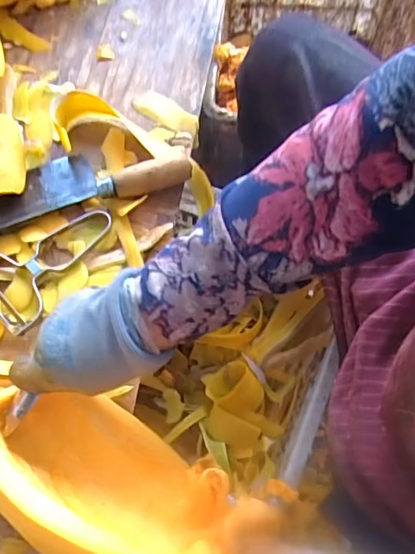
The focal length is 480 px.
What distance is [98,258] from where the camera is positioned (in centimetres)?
49.9

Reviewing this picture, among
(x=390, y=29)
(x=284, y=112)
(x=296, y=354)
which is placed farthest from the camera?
(x=390, y=29)

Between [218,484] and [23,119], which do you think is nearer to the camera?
[218,484]

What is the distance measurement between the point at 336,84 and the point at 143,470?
1.217 ft

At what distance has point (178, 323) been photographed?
13.09 inches

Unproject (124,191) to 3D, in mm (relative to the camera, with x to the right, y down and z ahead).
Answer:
(-87, -89, 514)

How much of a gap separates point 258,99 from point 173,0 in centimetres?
30.1

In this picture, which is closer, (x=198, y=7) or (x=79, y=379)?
(x=79, y=379)

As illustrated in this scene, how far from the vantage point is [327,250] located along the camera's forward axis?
0.306 meters

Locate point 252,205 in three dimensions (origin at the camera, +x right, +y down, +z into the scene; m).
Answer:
(0.029, -0.044, 0.306)

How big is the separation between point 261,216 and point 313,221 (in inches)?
1.26

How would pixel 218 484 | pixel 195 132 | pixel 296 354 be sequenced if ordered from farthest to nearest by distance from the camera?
pixel 296 354, pixel 195 132, pixel 218 484

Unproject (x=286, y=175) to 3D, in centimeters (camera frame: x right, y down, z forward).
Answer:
(4.8, -6.1, 29.7)

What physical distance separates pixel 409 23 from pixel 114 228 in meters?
0.707

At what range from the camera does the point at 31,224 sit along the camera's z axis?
1.665 feet

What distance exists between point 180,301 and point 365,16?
1.044 meters

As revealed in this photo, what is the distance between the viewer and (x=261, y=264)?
314 mm

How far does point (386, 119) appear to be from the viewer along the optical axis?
25.7 centimetres

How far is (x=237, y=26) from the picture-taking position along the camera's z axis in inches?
44.28

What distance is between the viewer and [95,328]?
1.151 ft

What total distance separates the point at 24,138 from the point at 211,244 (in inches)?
14.35

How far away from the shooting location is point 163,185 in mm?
521

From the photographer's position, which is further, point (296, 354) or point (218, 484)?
point (296, 354)
